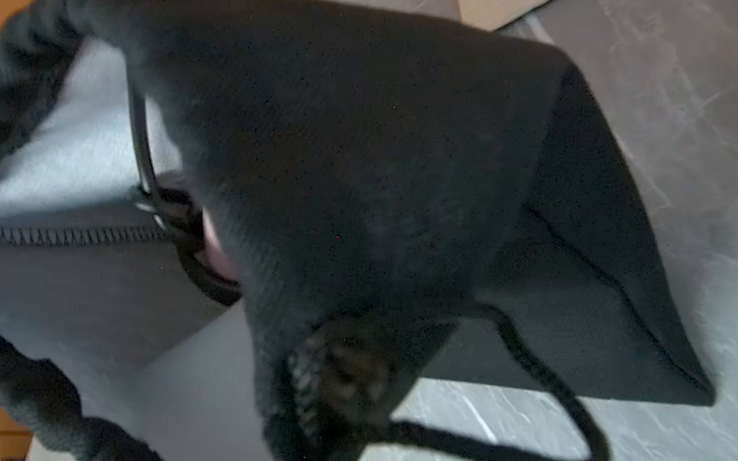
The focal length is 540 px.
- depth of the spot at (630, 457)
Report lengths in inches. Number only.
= 8.9
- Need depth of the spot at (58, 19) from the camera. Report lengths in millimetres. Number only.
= 95
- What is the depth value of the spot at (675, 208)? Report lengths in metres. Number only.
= 0.233
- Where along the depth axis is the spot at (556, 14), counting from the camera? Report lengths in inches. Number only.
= 11.0
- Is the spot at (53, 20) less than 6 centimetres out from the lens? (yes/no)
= no
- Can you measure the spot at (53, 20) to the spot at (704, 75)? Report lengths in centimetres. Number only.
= 23.9
